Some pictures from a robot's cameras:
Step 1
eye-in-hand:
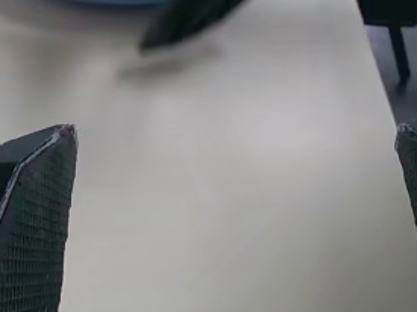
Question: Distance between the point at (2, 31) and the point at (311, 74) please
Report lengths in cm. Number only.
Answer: 16.7

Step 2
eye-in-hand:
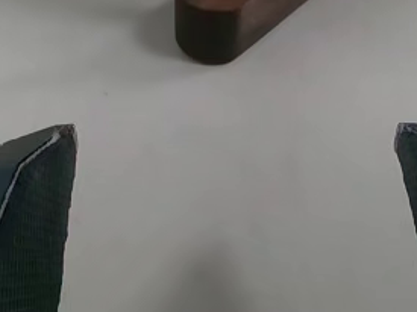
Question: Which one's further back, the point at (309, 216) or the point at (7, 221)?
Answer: point at (309, 216)

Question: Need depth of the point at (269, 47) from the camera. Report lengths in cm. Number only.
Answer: 18.9

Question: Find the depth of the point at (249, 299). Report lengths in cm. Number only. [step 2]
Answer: 13.1

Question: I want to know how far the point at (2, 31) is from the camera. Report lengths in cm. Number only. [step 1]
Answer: 31.6

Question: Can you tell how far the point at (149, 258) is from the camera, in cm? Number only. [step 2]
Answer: 13.6

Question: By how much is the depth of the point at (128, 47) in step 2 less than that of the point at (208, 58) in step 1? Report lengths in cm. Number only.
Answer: 12.4

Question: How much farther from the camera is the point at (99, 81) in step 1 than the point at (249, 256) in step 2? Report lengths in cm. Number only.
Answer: 15.2

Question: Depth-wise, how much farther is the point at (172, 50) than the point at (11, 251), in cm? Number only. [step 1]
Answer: 24.2

